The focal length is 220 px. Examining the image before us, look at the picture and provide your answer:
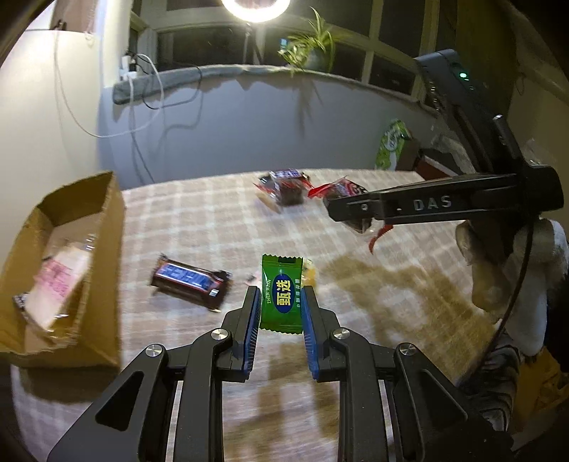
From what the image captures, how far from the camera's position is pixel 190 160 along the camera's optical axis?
69.9 centimetres

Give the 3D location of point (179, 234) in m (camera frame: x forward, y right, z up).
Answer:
(0.249, -0.124, 0.003)

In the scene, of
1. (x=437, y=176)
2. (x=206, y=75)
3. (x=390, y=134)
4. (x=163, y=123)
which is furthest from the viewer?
(x=390, y=134)

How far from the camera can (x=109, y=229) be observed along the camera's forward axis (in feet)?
0.611

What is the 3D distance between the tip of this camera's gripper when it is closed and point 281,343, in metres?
0.066

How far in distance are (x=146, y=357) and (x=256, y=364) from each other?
11.3cm

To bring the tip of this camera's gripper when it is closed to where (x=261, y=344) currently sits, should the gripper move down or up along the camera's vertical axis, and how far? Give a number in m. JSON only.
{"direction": "down", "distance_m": 0.054}

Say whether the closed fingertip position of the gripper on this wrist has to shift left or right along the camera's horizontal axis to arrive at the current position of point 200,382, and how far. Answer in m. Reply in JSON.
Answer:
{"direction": "left", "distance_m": 0.024}

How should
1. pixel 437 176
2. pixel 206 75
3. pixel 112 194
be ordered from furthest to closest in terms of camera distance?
pixel 437 176 → pixel 206 75 → pixel 112 194

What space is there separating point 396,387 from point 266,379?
0.386 feet

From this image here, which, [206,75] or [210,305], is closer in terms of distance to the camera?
[210,305]

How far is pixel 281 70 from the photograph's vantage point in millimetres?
571

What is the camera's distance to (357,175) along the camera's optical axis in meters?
0.415

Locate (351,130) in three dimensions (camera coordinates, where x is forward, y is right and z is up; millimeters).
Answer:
(827, 304, 453)

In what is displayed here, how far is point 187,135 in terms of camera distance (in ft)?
2.081

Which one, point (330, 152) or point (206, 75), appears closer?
point (206, 75)

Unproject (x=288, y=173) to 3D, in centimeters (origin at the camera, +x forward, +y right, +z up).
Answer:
(34.6, 1.3, 10.2)

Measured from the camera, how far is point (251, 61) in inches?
26.86

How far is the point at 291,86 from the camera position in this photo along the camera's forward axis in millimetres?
632

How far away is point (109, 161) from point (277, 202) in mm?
643

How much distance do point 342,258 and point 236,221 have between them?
140 mm

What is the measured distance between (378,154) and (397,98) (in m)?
0.306

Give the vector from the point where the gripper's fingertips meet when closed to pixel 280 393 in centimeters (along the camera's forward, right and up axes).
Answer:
(0.5, 0.0, -8.4)

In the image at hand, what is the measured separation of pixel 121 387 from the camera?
0.142 feet

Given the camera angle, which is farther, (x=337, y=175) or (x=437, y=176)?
(x=437, y=176)

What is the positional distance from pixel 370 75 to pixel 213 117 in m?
1.509

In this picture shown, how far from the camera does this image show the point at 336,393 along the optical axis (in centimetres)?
13.7
